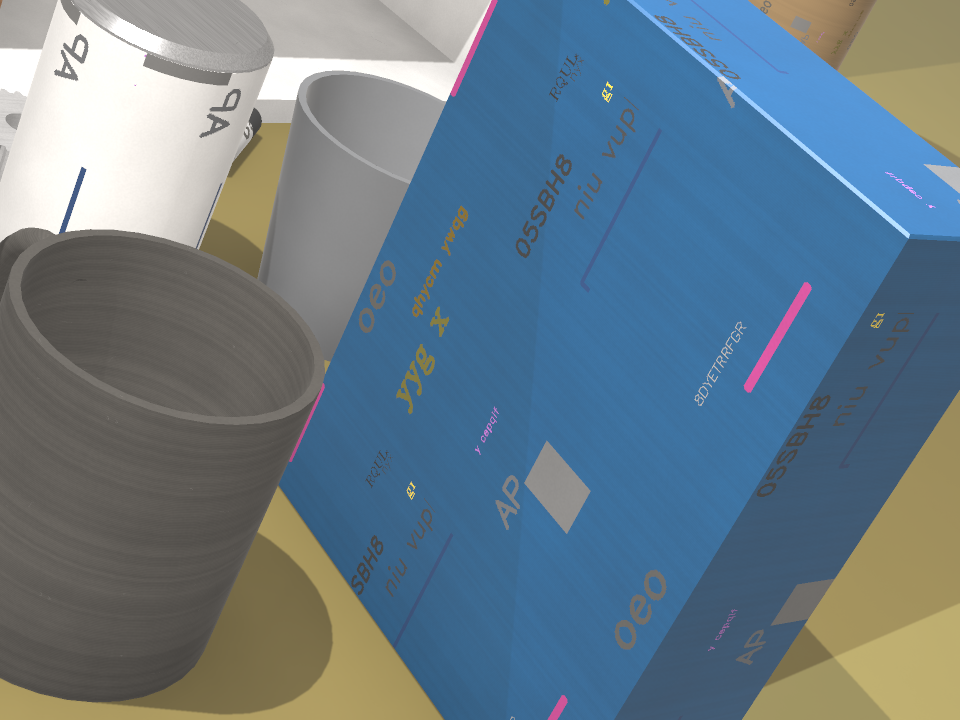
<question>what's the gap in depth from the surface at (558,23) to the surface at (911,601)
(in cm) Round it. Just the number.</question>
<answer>22</answer>
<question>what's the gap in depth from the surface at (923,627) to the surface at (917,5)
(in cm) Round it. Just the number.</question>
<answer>90</answer>
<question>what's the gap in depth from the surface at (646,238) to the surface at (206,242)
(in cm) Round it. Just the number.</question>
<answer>25</answer>
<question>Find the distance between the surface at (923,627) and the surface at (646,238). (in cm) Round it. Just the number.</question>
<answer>29</answer>
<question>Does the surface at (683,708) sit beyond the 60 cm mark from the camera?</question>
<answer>no</answer>
